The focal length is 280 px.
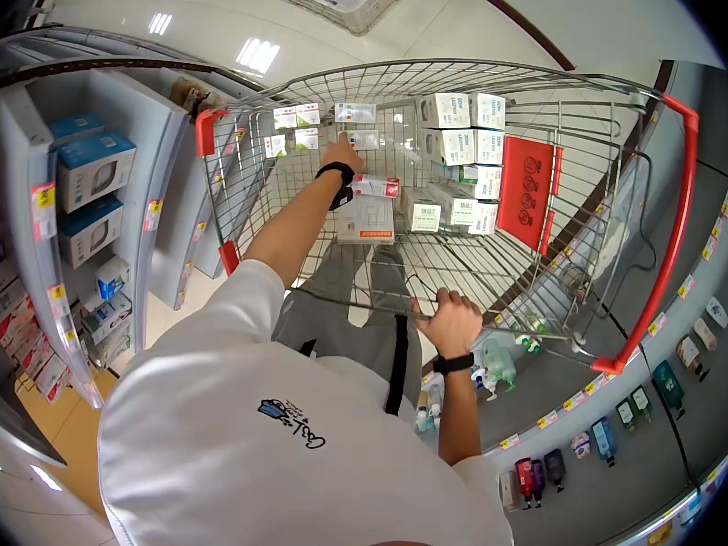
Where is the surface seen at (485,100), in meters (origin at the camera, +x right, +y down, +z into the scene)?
(0.266, -0.369, 0.477)

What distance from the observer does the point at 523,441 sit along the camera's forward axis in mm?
793

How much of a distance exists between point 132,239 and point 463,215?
798 mm

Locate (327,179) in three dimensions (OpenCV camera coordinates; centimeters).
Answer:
(-6.2, -16.4, 47.0)

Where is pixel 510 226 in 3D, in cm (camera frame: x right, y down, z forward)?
(34.0, -10.6, 58.0)

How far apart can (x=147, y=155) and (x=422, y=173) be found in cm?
68.1

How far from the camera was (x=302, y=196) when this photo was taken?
0.411m

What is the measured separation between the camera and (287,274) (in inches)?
14.20

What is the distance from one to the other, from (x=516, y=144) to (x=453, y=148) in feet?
0.458

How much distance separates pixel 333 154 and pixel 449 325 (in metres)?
0.399

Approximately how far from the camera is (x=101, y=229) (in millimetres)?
423

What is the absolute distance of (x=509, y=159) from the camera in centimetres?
51.4

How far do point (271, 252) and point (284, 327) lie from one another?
0.999 feet

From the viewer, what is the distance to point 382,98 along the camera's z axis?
61.9cm

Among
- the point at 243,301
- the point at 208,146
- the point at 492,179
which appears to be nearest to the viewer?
the point at 243,301

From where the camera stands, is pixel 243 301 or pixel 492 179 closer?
pixel 243 301

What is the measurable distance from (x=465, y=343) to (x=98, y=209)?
2.710ft

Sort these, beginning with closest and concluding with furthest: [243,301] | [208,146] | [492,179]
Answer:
[243,301]
[208,146]
[492,179]

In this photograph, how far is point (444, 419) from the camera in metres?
0.437

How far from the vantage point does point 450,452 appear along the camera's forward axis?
40.6 centimetres

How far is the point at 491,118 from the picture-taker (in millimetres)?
497
